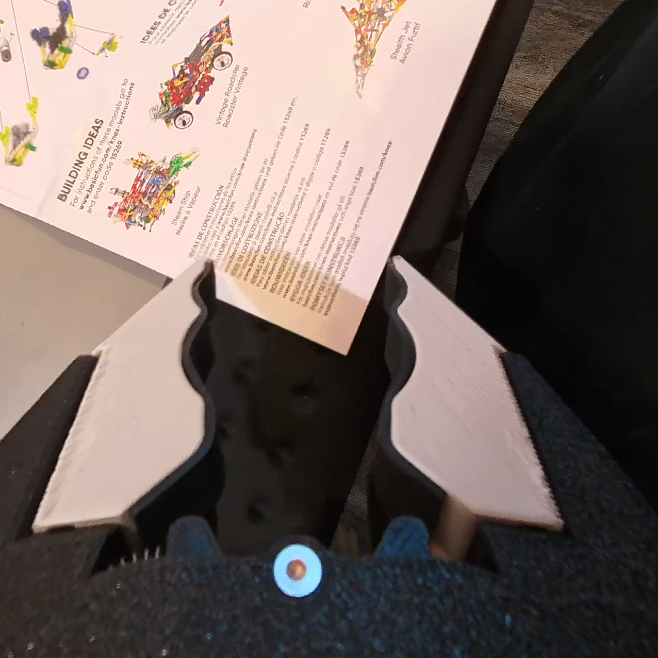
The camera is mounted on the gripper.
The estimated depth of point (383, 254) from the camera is 15.7cm.
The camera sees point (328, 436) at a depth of 15.5cm.
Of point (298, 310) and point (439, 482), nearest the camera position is point (439, 482).
